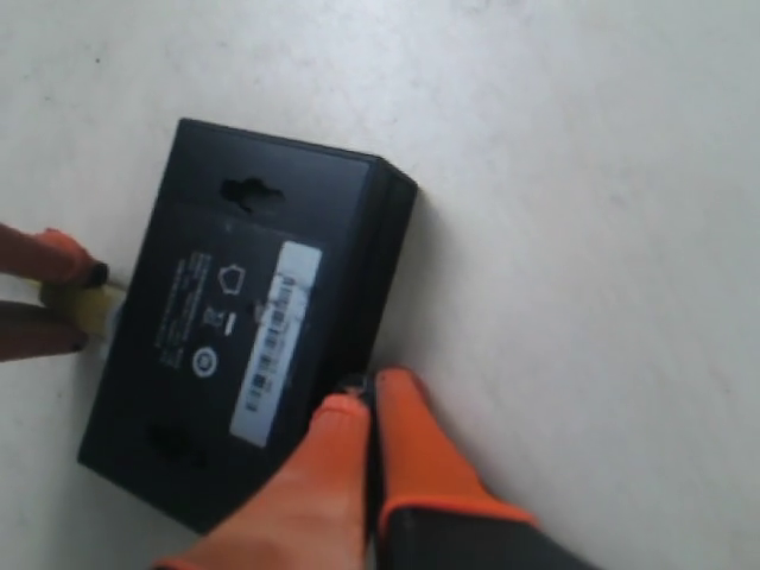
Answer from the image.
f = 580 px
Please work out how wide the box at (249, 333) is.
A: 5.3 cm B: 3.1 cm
A
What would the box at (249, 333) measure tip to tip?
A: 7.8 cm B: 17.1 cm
A
